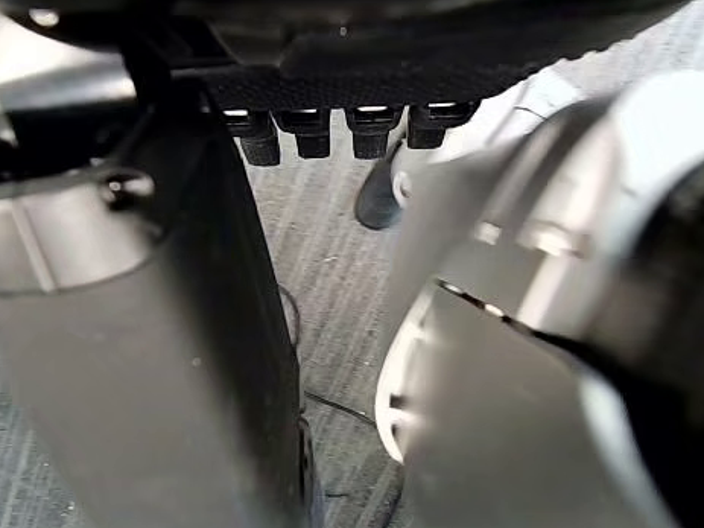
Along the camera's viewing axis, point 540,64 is 6.5 centimetres out.
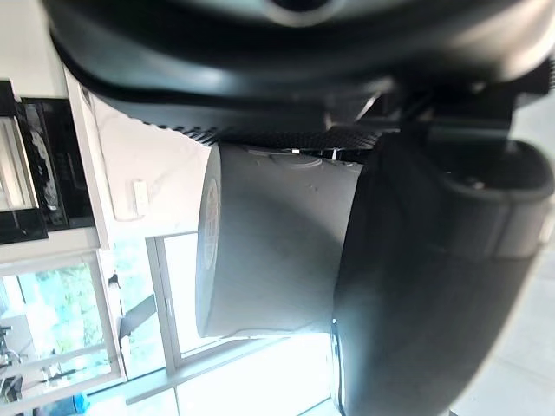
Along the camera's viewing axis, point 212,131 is 6.6 centimetres out.
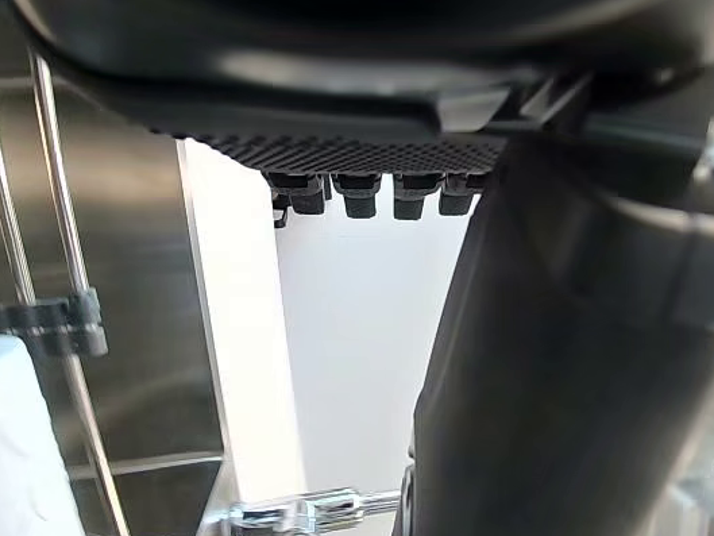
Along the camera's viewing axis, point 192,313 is 38.0 centimetres out.
